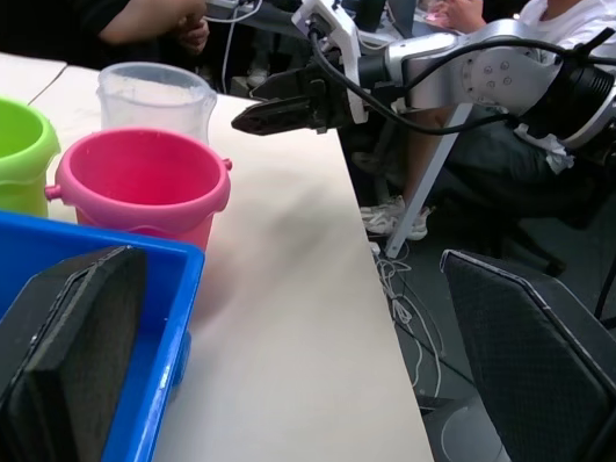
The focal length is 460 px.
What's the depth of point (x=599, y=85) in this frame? About 319 mm from the camera.
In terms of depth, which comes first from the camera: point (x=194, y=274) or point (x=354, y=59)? Point (x=194, y=274) is nearer the lens.
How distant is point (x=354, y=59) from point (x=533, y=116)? 140 mm or so.
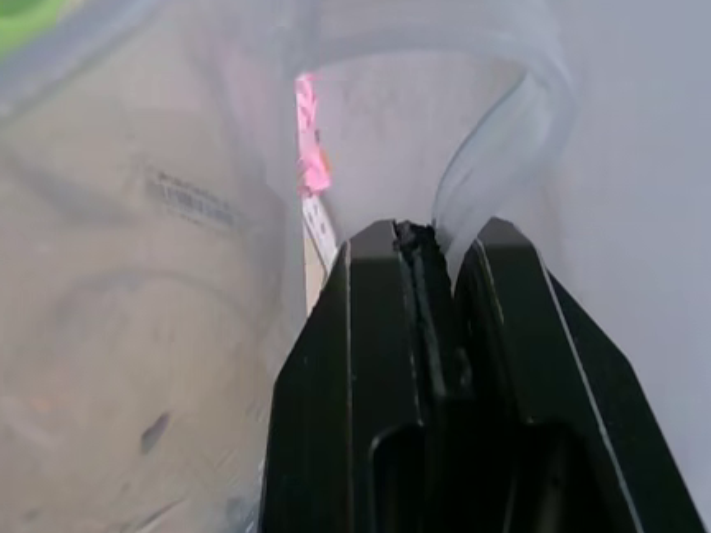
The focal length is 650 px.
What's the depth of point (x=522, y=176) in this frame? About 73 mm from the camera.
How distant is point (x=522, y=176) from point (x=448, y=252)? 12 mm or so.
